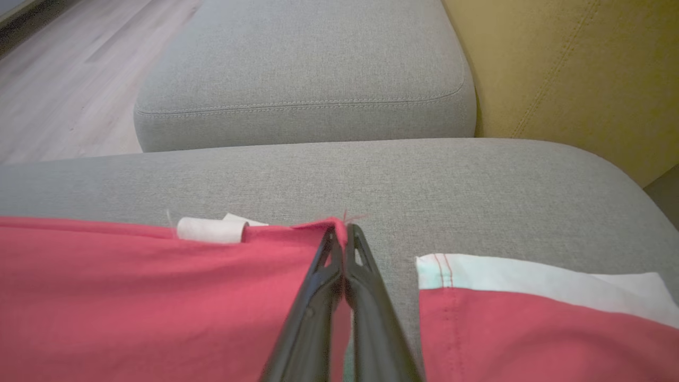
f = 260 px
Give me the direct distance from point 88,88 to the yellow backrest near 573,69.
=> 164.9cm
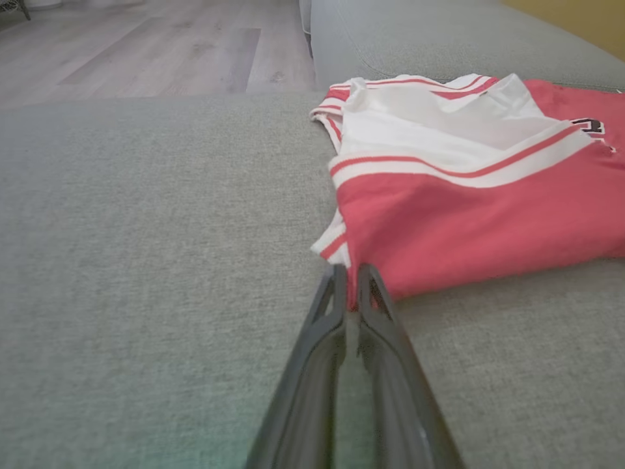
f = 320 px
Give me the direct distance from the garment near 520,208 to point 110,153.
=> 22.2cm
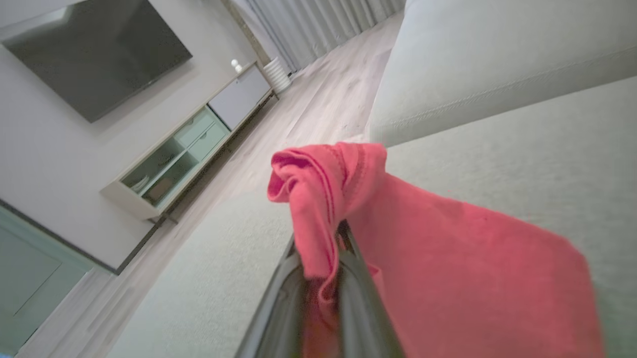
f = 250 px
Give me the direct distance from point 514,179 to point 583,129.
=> 8.2cm
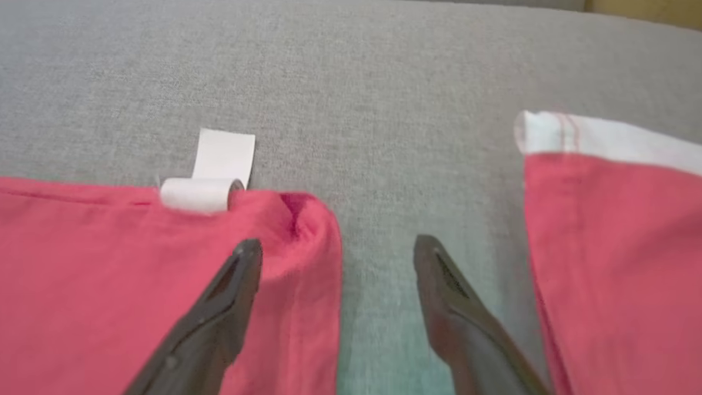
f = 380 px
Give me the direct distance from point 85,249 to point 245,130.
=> 8.5cm
